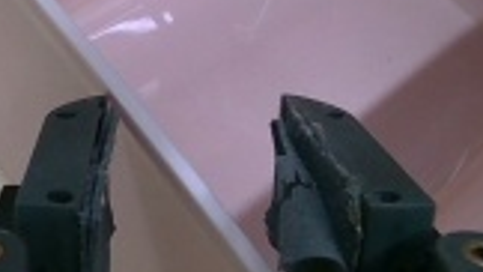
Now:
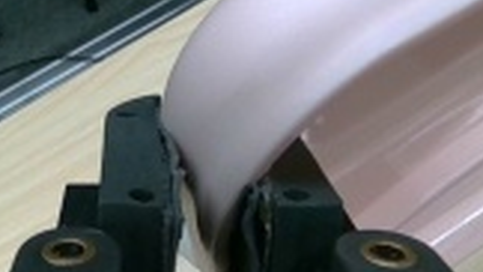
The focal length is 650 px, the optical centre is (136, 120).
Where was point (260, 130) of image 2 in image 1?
moved
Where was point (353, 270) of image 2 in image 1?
on the gripper
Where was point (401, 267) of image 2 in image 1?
on the gripper
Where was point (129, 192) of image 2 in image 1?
on the gripper
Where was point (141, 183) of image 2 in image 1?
on the gripper
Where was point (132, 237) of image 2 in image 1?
on the gripper
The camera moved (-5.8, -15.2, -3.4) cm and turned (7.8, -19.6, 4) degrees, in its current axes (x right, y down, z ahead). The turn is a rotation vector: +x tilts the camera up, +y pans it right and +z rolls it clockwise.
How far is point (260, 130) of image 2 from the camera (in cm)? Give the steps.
Same point in image 1: it moved, so can't triangulate
Depth ~ 8.7 cm
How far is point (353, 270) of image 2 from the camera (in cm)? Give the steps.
Same point in image 1: it moves with the camera, so can't triangulate
Depth ~ 7.1 cm
